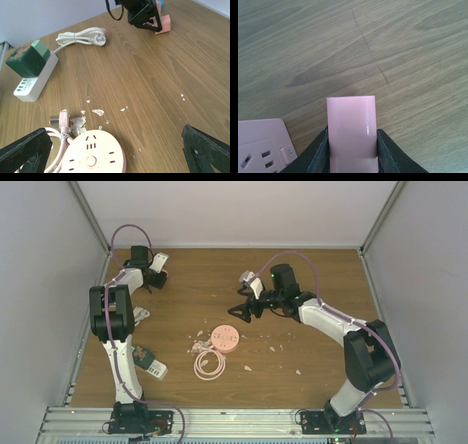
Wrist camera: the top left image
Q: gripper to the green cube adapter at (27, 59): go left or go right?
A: I'd say left.
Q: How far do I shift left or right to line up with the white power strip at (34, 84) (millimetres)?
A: It's 203 mm to the left.
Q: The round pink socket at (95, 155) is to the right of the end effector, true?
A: No
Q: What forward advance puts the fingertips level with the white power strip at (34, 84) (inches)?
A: 9.5 in in the pointing direction.
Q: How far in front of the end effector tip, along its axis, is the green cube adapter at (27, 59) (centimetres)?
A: Around 24.8 cm to go.
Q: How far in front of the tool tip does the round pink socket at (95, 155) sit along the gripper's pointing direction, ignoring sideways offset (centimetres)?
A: I'd say 8.0 cm.
